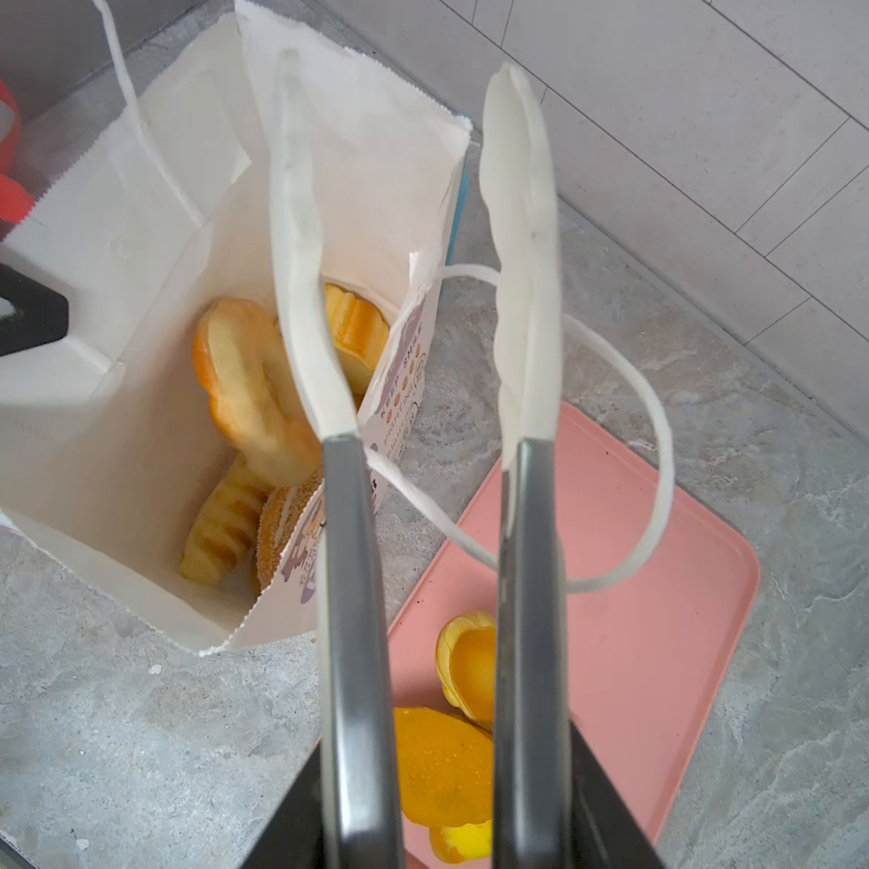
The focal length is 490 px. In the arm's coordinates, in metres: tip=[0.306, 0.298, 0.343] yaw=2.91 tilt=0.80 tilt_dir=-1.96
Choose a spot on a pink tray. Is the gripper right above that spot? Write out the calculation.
Pink tray: at (655, 631)
Where the gripper would land: (442, 750)
Gap right in the image ≈ 0.248 m
Gap up in the image ≈ 0.027 m
Image right, in the arm's axes = (cos(yaw), sin(yaw)) = (cos(2.91), sin(2.91)) = (-0.973, 0.230)
Image up, in the arm's axes = (-sin(yaw), cos(yaw)) = (-0.230, -0.973)
Move = gap right × image right + gap up × image up = 0.248 × (-0.973, 0.230) + 0.027 × (-0.230, -0.973) = (-0.248, 0.031) m
Target = tip + move = (0.306, 0.298) + (-0.248, 0.031) = (0.058, 0.329) m
Length of the move = √((-0.248)² + 0.031²) = 0.250 m
Lined up (within 0.02 m)? 0.250 ≥ 0.02, so no
